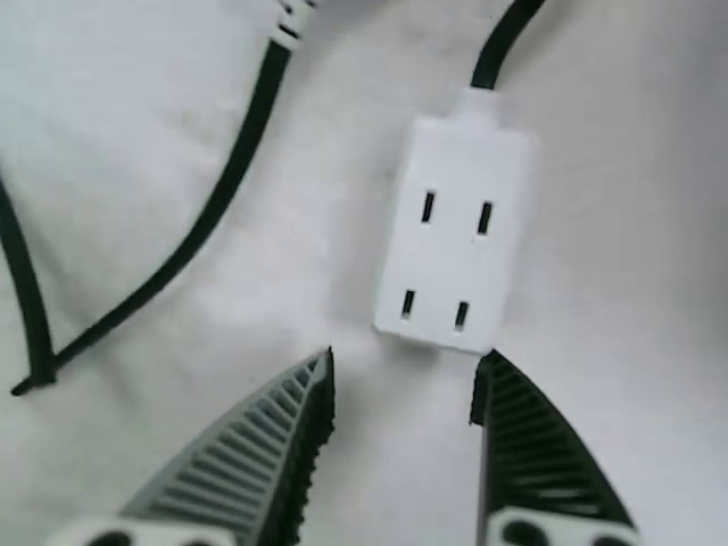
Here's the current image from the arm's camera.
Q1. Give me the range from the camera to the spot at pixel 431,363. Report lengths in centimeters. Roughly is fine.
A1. 14 centimeters

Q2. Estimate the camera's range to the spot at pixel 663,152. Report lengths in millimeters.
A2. 121 millimeters

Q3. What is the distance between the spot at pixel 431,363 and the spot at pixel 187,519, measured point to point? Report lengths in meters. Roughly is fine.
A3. 0.08 meters

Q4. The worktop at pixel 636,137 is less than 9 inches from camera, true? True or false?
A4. true

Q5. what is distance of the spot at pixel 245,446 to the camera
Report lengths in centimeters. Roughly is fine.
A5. 9 centimeters

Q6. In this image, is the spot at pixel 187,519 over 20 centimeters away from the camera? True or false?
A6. false

